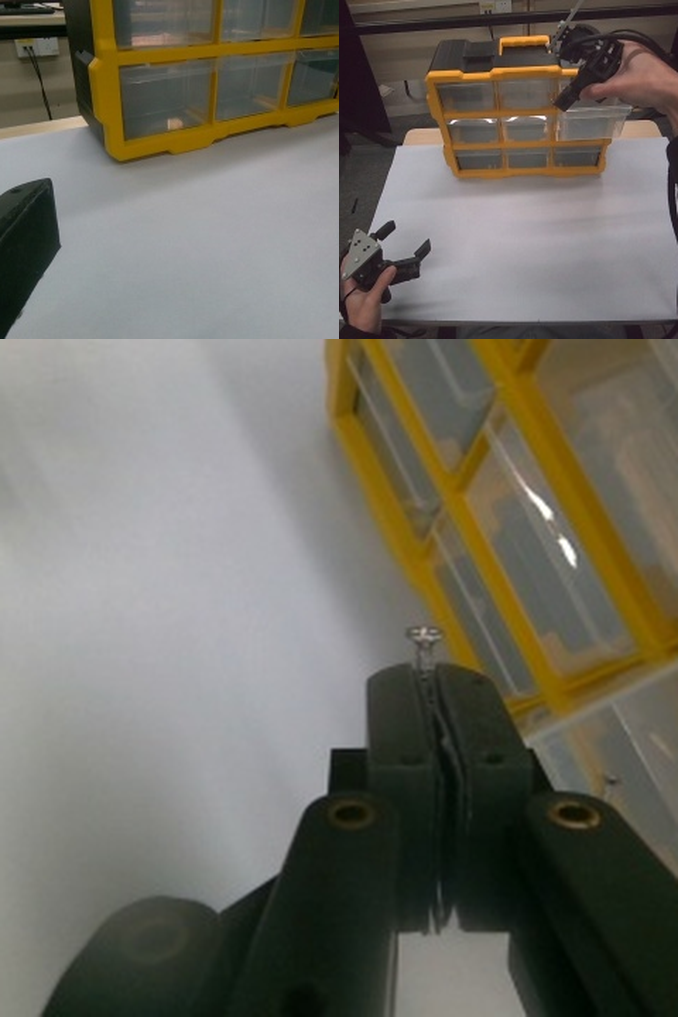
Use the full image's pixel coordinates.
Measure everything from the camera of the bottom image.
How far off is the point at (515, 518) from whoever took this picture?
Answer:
The range from the camera to the point at (515, 518) is 278 millimetres.
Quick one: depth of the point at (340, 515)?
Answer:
In this image, the depth of the point at (340, 515) is roughly 449 millimetres.
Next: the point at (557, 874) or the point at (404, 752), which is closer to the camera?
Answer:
Between the point at (557, 874) and the point at (404, 752), the one closer to the camera is the point at (557, 874).
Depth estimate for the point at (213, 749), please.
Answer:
The picture puts the point at (213, 749) at a depth of 411 millimetres.
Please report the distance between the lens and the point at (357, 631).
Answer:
The distance from the camera to the point at (357, 631) is 433 millimetres.
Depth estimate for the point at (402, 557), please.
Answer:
From the lens, the point at (402, 557) is about 426 millimetres away.
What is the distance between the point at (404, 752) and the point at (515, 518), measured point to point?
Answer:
The point at (515, 518) lies at a distance from the point at (404, 752) of about 224 millimetres.
